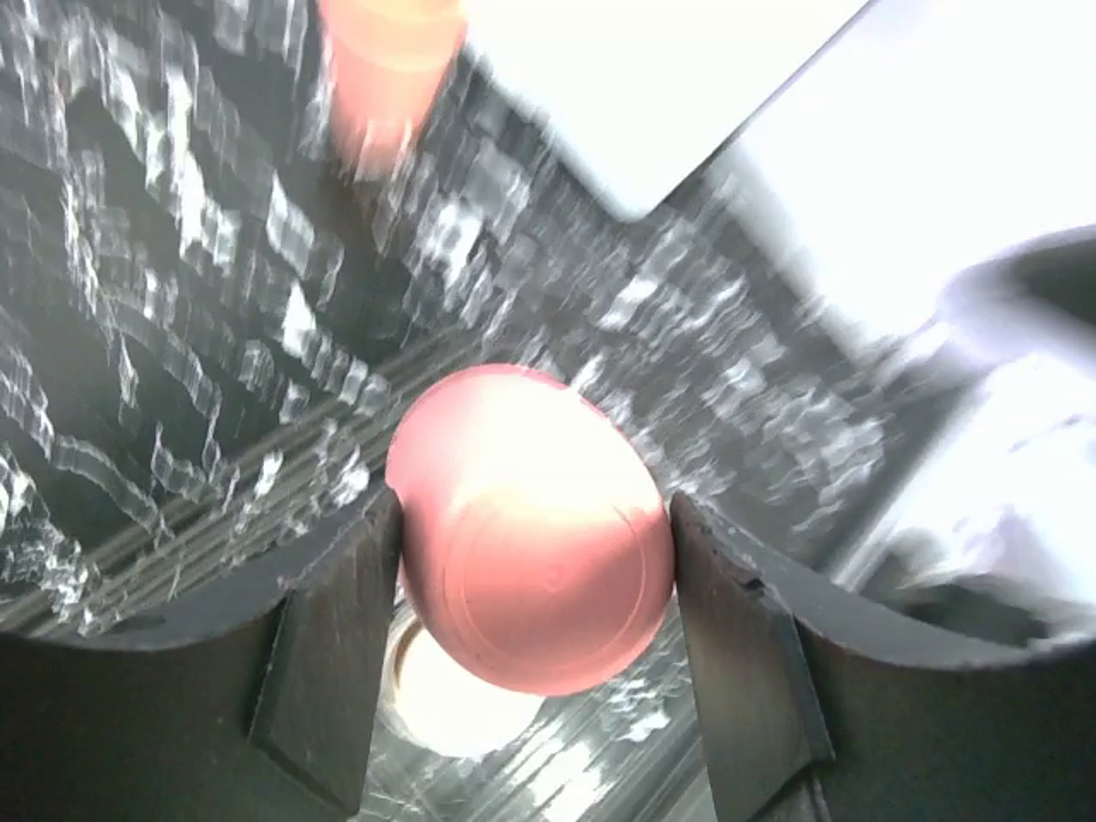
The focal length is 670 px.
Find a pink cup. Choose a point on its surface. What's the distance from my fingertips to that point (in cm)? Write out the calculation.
Where the fingertips would meet: at (541, 504), depth ≈ 14.9 cm
Pink cup: at (538, 543), depth ≈ 12.9 cm
Forward = object depth − fingertip depth = 12.9 − 14.9 = -2.0 cm
Right of the fingertips ≈ 0.0 cm
Down from the fingertips ≈ 0.5 cm
Total distance = √(forward² + right² + down²) = √((-2.0)² + 0.0² + 0.5²) = 2.1 cm
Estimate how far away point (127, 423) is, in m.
0.396
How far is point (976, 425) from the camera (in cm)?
65.2
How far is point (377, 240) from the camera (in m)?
0.483
